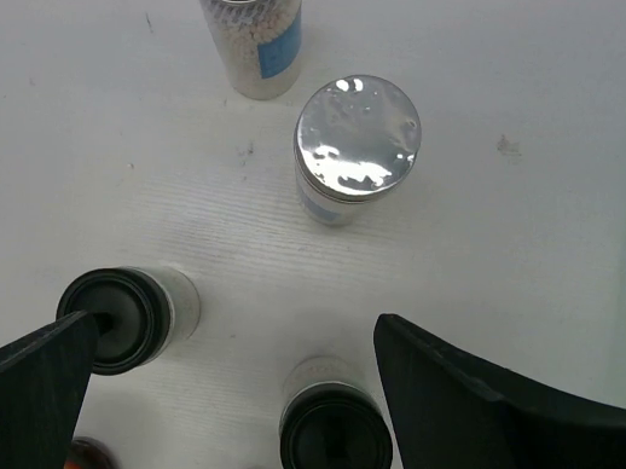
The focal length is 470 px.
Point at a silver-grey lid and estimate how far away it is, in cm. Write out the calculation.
Pixel: (358, 133)
Endpoints: (337, 199), (377, 77)
Span in pixels = √((377 - 337)² + (199 - 77)²) = 128 px
True span ≈ 5.8 cm
Distance from the camera = focal length · true span / span in pixels = 470 · 5.8 / 128 = 21.3 cm
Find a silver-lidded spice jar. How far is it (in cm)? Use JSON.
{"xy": [250, 7], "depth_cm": 23.9}
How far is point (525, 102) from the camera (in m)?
0.350
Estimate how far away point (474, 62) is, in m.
0.354
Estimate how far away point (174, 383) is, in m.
0.372
